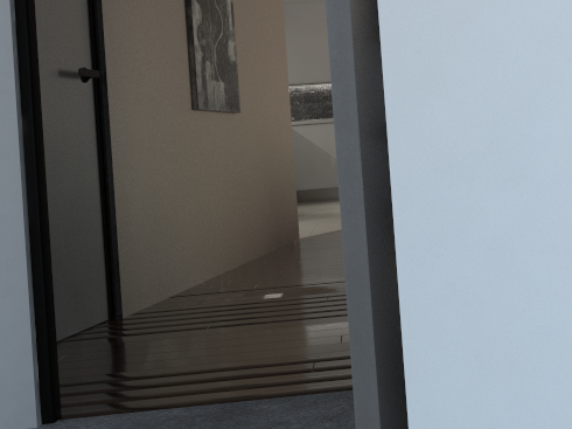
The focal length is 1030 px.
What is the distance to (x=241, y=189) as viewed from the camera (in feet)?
19.8

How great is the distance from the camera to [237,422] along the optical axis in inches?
96.4

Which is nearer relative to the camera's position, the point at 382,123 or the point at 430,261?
the point at 430,261

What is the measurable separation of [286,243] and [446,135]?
5995 mm

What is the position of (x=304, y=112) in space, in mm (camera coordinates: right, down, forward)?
(234, -1318, 13481)

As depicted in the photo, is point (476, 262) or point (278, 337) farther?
point (278, 337)

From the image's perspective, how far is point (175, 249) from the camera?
195 inches

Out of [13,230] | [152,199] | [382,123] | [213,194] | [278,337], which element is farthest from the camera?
[213,194]

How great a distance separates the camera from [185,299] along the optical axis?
185 inches

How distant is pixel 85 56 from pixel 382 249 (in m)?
2.65

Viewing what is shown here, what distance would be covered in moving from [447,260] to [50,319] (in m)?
1.78

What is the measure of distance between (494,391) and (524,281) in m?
0.12

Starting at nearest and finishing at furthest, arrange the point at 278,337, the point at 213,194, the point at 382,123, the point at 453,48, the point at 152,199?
the point at 453,48 → the point at 382,123 → the point at 278,337 → the point at 152,199 → the point at 213,194

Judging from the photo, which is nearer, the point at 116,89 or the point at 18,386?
the point at 18,386

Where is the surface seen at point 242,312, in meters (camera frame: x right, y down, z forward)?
(-0.16, 0.38, 4.14)

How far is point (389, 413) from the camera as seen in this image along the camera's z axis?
1.78 metres

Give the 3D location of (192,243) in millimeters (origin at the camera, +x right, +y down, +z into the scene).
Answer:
(-440, 135, 5171)

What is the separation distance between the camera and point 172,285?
192 inches

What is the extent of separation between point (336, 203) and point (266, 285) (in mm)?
6905

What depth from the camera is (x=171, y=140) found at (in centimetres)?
495

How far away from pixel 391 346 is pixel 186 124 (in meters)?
3.46

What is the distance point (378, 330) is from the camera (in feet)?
5.66

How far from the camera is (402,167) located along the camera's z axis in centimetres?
105
